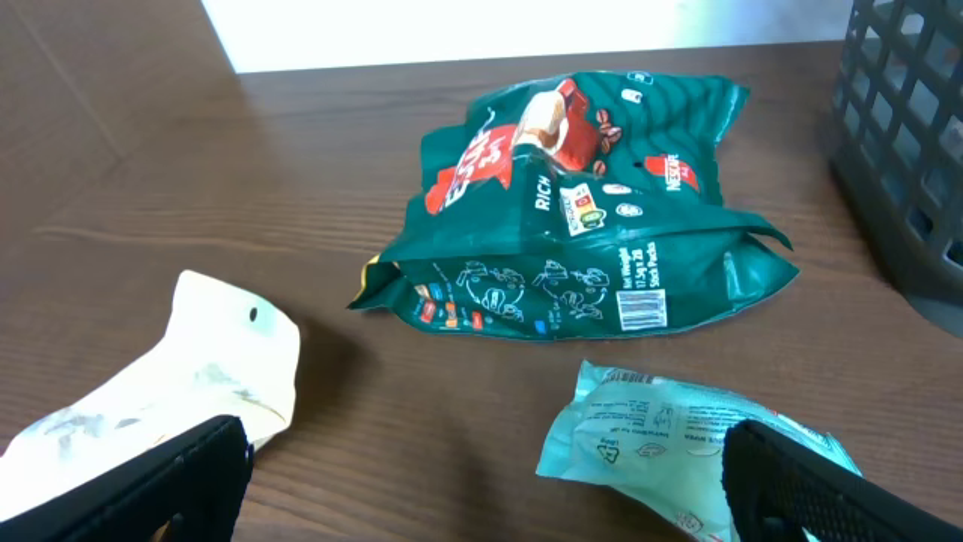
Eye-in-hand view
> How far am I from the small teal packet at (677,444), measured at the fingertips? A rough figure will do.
~12 cm
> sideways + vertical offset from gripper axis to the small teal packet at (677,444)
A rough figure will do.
7 cm to the right, 7 cm down
